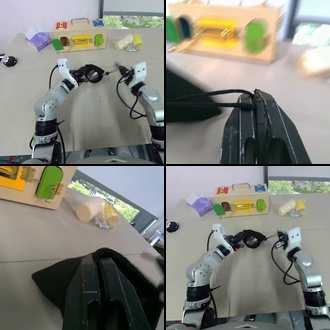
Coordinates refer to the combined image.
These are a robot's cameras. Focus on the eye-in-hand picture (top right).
Which of pixel (312, 59) and pixel (325, 106) is at the greater distance from the camera? pixel (312, 59)
the depth at pixel (277, 61)? [m] 0.357 meters
Work out how far pixel (221, 58) is from the camera's viewpoint. [m] 0.369 meters
Which object lies further away from the lens, pixel (172, 52) or pixel (318, 79)? pixel (172, 52)
How far from the camera would you say pixel (238, 51) is? [m] 0.366 meters
Measure pixel (238, 51) to pixel (318, 79), straight line. [m] 0.204 meters
